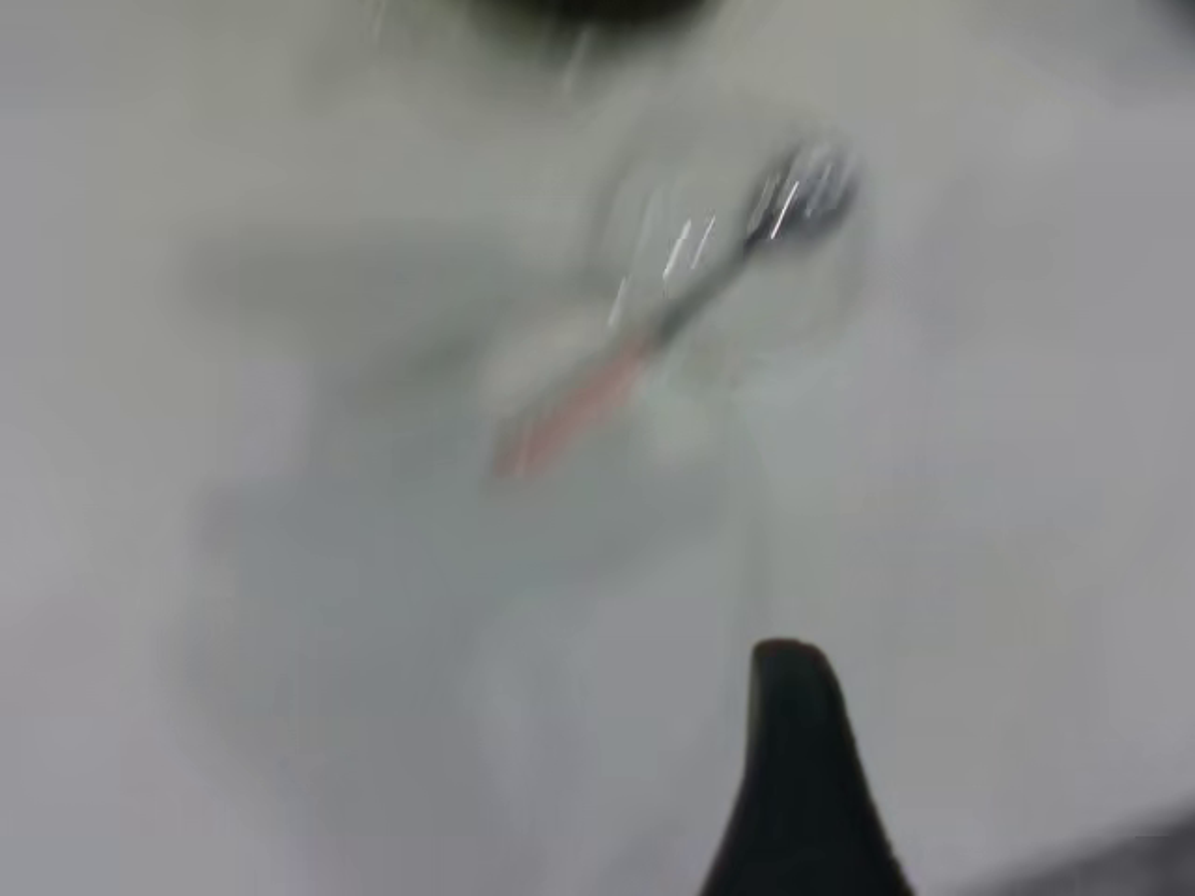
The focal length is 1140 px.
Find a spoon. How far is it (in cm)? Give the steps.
Location: (803, 196)
Edge pixels: (517, 477), (847, 154)
Span in the image = sqrt((847 - 517)**2 + (477 - 154)**2) = 462 px
Actual span ~ 14.3 cm
Depth = focal length * actual span / span in the image = 1140 * 14.3 / 462 = 35.3 cm
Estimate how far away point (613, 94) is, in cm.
34.4
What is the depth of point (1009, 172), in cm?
36.6
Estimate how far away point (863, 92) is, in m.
0.356
